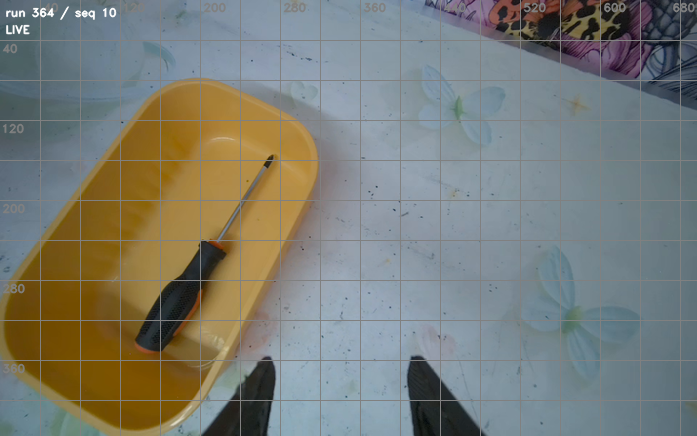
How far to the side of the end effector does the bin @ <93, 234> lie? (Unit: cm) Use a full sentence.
Measured left/right from the fingertips, the bin @ <93, 234> sits 20.8 cm to the left.
